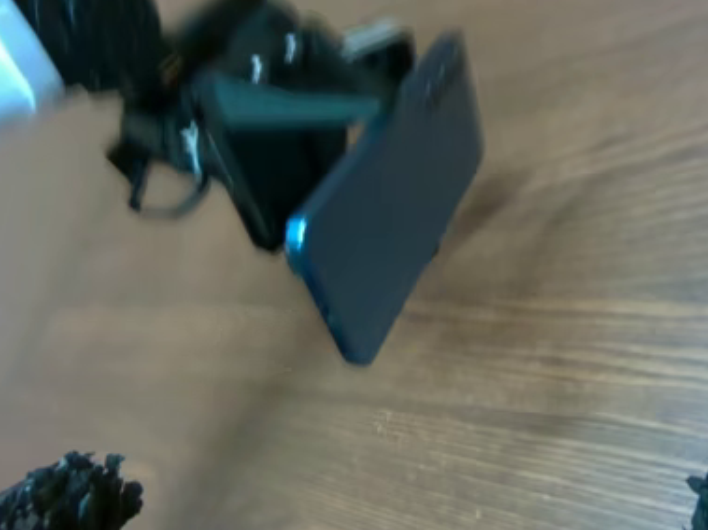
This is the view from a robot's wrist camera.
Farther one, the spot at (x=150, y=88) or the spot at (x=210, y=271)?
spot at (x=210, y=271)
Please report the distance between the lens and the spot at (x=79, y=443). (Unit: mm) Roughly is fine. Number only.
678
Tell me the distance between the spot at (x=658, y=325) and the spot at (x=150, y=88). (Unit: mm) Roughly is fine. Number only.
302
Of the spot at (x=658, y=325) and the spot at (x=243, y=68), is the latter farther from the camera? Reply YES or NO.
NO.
